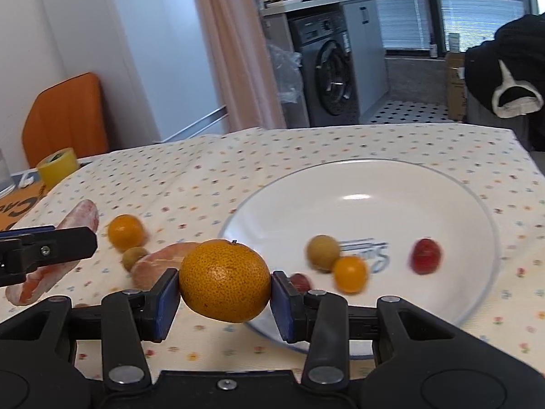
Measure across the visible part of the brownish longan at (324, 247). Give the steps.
True size: about 2.7 cm
Opposite edges: (313, 268), (331, 236)
Apparent size = sqrt((331 - 313)^2 + (268 - 236)^2) = 37 px
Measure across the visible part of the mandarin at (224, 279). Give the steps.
True size: about 3.2 cm
Opposite edges: (216, 320), (233, 242)
Apparent size = sqrt((233 - 216)^2 + (320 - 242)^2) = 80 px
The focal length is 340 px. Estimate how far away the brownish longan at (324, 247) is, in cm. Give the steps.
Depth = focal length * true size / apparent size = 340 * 2.7 / 37 = 24.8 cm
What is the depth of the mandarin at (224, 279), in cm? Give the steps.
Depth = focal length * true size / apparent size = 340 * 3.2 / 80 = 13.6 cm
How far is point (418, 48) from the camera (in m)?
2.170
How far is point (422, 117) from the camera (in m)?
2.063
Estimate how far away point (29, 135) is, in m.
1.195
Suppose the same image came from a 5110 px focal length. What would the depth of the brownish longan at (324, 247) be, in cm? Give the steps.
Depth = focal length * true size / apparent size = 5110 * 2.7 / 37 = 372.9 cm
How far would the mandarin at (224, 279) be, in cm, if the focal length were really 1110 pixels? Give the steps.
Depth = focal length * true size / apparent size = 1110 * 3.2 / 80 = 44.4 cm
